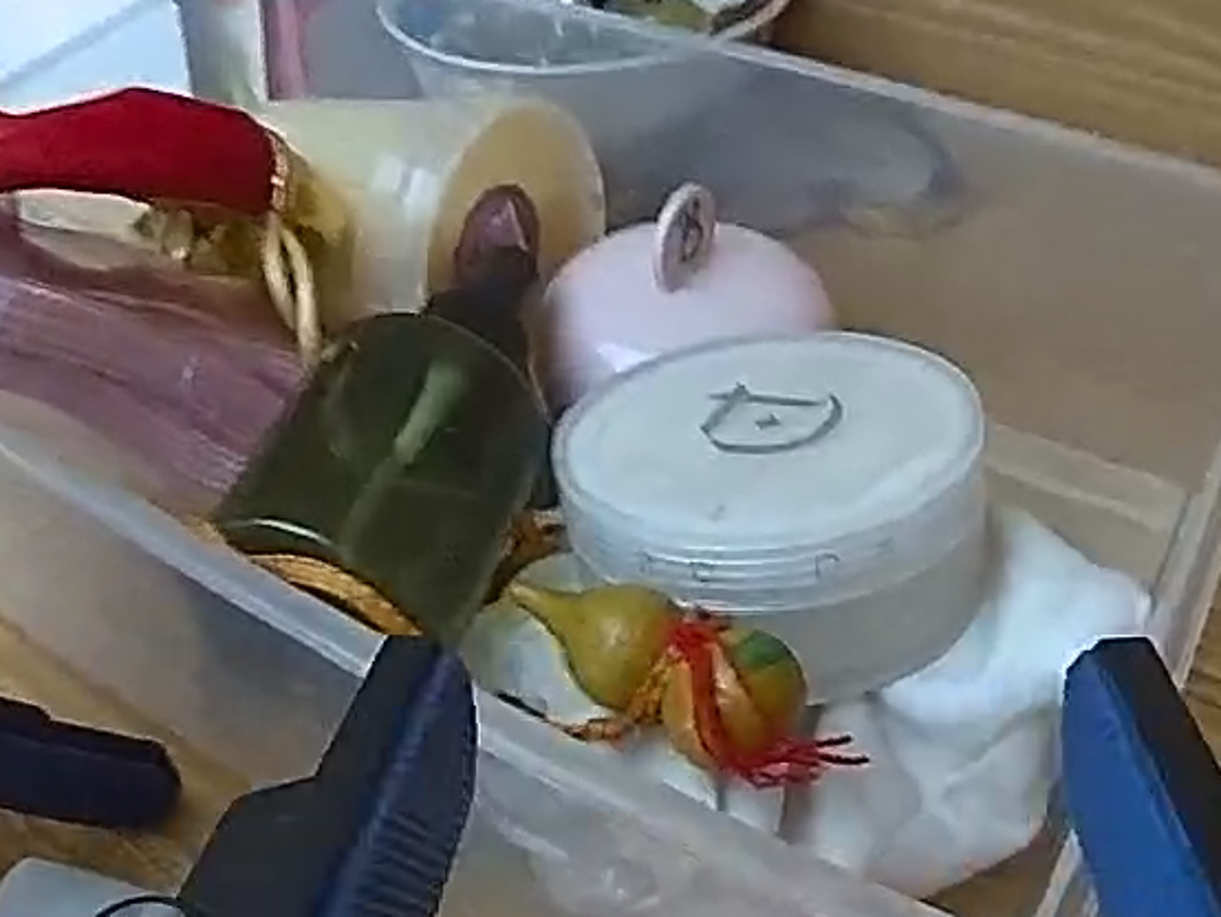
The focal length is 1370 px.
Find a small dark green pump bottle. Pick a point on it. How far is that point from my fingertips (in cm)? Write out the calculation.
Where the fingertips would meet: at (772, 716), depth ≈ 12.9 cm
Small dark green pump bottle: at (406, 457), depth ≈ 19.1 cm
Ahead = object depth − fingertip depth = 19.1 − 12.9 = 6.2 cm
Right of the fingertips ≈ -5.2 cm
Down from the fingertips ≈ -2.0 cm
Distance = √(ahead² + right² + down²) = √(6.2² + (-5.2)² + (-2.0)²) = 8.3 cm
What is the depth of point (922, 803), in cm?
17.9
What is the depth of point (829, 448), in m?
0.195
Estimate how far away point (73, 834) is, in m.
0.208
